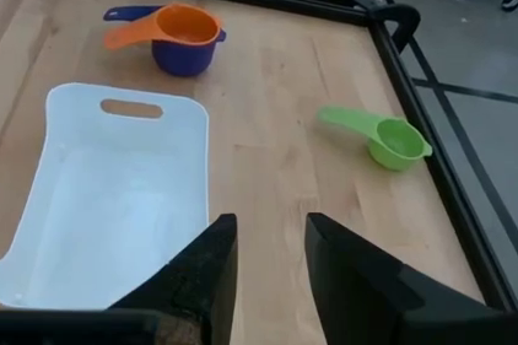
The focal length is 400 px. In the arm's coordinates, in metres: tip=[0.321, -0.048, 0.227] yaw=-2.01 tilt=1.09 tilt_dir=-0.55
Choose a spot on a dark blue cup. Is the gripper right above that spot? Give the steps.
Dark blue cup: pixel (178, 58)
Going straight down, the gripper lands: below the picture
Offset right in the picture ≈ -0.037 m
Offset up in the picture ≈ 0.346 m
Picture right, in the arm's axes = (cos(yaw), sin(yaw)) = (cos(-2.01), sin(-2.01)) = (-0.425, -0.905)
Picture up, in the arm's axes = (-sin(yaw), cos(yaw)) = (0.905, -0.425)
Move = offset right × picture right + offset up × picture up = -0.037 × (-0.425, -0.905) + 0.346 × (0.905, -0.425) = (0.329, -0.114) m
New position = tip + move = (0.321, -0.048) + (0.329, -0.114) = (0.650, -0.162) m
Distance to move = √(0.329² + (-0.114)²) = 0.348 m
Lined up (within 0.02 m)? 0.348 ≥ 0.02, so no
